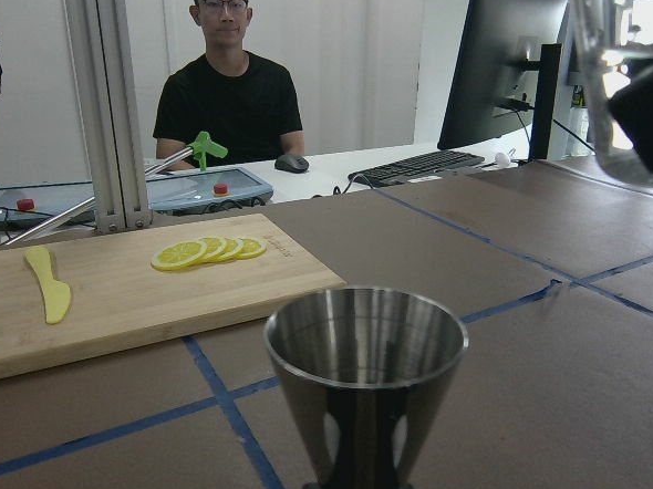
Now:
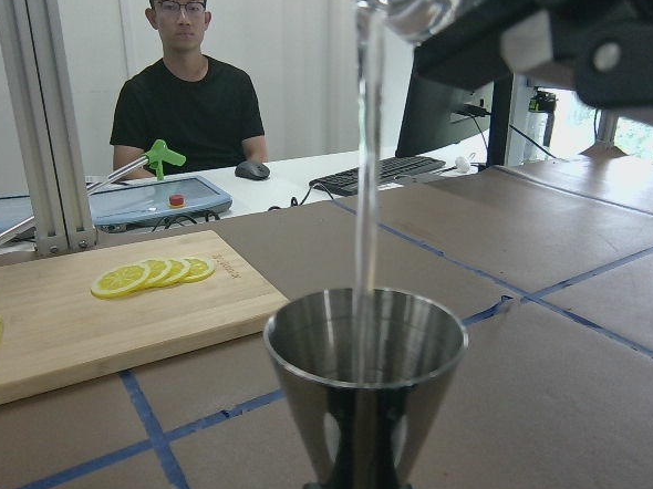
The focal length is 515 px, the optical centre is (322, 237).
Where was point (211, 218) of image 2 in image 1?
[257, 204]
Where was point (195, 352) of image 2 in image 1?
[252, 322]
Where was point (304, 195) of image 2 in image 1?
[345, 186]
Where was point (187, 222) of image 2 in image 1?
[233, 209]
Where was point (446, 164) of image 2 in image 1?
[486, 160]
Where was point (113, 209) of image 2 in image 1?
[159, 197]
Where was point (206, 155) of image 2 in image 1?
[245, 149]
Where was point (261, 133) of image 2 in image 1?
[299, 128]
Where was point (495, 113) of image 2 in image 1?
[538, 108]
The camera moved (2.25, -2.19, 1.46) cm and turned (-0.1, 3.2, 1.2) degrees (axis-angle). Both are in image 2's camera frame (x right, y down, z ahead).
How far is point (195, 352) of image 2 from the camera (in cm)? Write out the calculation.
In image 1: (252, 322)
Lens distortion: small
Corrected for the turn = (252, 322) rotated by (0.1, -3.2, -1.2) degrees = (224, 324)
Shift in x = 224 - 195 = 29 px
Pixels from centre = 224 - 322 = -98 px
Depth = (focal length * move right - pixels from centre * move ahead) / shift = (515 * 2.25 - (-98) * 1.46) / 29 = (1158.75 - (-143.08)) / 29 = 1301.83 / 29 = 44.9 cm
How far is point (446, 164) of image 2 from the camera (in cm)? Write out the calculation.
In image 1: (486, 160)
Lens distortion: small
Corrected for the turn = (486, 160) rotated by (0.1, -3.2, -1.2) degrees = (453, 157)
Shift in x = 453 - 446 = 7 px, too small to triangulate
Depth ≈ 146.6 cm
